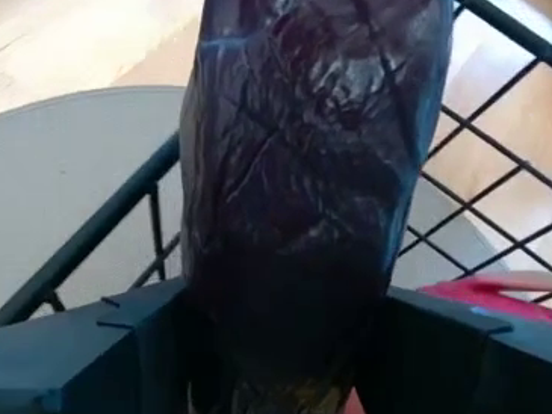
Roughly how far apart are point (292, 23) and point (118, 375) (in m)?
0.054

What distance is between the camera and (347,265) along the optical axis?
0.270 feet

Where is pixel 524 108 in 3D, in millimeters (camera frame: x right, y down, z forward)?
(163, -66, 344)

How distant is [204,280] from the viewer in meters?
0.086

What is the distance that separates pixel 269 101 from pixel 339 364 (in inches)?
1.95

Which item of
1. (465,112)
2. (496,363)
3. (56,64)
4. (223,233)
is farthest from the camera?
(465,112)

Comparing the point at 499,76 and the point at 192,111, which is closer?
the point at 192,111

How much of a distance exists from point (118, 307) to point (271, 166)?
0.032 metres

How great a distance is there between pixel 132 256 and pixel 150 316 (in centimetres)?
14.5

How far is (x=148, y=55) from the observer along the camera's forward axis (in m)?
0.263

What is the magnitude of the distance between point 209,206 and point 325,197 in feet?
0.065

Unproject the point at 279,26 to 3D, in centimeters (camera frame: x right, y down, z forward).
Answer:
(0.0, -2.7, 7.4)

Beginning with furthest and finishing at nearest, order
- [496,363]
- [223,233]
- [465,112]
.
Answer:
[465,112] → [223,233] → [496,363]

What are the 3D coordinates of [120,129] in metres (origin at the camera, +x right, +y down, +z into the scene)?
(-0.077, -0.038, 0.235)

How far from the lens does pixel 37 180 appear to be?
0.683 ft

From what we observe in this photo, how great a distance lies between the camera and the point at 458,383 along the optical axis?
67 millimetres

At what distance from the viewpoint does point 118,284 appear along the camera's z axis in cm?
19.7

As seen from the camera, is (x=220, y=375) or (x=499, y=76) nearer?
(x=220, y=375)

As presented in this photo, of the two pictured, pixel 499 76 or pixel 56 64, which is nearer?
pixel 56 64

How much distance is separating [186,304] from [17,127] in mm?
175

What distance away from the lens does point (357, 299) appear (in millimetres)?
85

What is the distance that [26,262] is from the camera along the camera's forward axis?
0.624ft

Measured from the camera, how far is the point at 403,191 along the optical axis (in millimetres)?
82
